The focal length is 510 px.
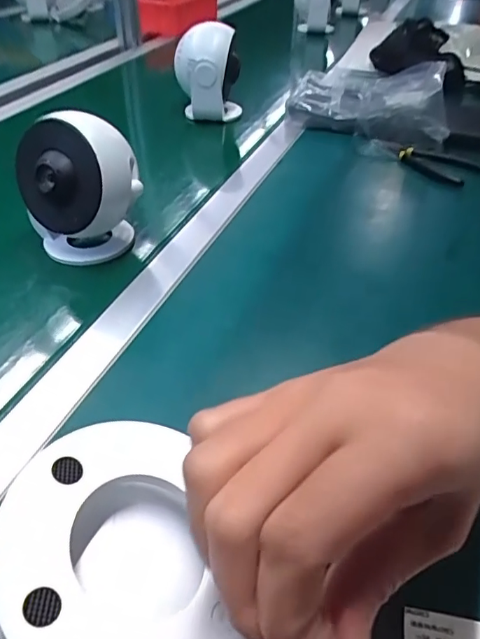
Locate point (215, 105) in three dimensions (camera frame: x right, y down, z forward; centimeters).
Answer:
(-3.9, -33.3, 79.6)

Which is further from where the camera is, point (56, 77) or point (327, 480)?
point (56, 77)

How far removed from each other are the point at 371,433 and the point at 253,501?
3.3 cm

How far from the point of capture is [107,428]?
0.634 ft

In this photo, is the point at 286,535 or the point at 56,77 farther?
the point at 56,77

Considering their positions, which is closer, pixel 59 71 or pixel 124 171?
pixel 124 171

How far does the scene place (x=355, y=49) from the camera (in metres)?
1.272

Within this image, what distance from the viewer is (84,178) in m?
0.466

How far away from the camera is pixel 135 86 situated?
1254 millimetres

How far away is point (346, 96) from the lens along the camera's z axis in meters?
0.815

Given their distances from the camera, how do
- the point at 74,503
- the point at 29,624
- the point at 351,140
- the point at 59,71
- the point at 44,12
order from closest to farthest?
the point at 29,624
the point at 74,503
the point at 351,140
the point at 59,71
the point at 44,12

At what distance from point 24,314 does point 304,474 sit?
39.1 cm

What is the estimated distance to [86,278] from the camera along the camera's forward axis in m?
0.546

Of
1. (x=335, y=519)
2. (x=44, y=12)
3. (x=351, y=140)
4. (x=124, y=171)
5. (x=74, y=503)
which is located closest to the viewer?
(x=335, y=519)

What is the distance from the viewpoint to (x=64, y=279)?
538mm

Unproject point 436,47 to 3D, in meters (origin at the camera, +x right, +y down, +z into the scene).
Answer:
(0.400, -0.553, 1.041)

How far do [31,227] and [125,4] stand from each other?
0.803 meters

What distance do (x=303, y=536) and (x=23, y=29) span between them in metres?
1.618

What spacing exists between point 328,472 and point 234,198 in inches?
33.46

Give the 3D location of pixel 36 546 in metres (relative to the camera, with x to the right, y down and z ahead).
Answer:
(-0.062, 0.069, 0.156)

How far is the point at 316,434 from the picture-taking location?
0.426ft

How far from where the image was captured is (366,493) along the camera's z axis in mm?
118

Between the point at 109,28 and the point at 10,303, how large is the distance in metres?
1.026
